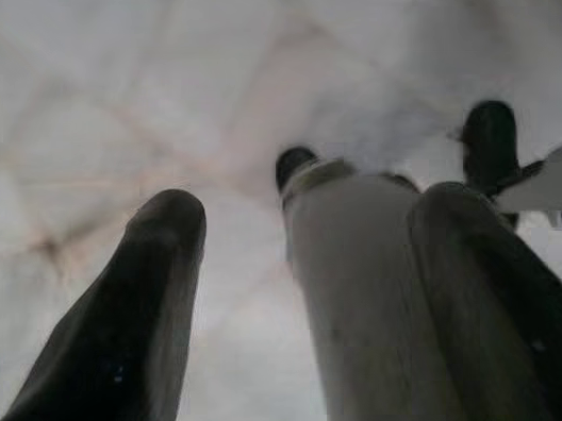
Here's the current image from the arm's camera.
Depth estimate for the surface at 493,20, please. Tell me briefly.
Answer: About 54.1 cm from the camera.
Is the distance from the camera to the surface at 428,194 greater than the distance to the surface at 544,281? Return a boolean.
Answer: True
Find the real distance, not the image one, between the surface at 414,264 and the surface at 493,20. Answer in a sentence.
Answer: It comes to 56.4 cm.
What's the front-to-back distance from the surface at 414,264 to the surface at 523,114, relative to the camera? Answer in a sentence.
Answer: It's 45.9 cm deeper.
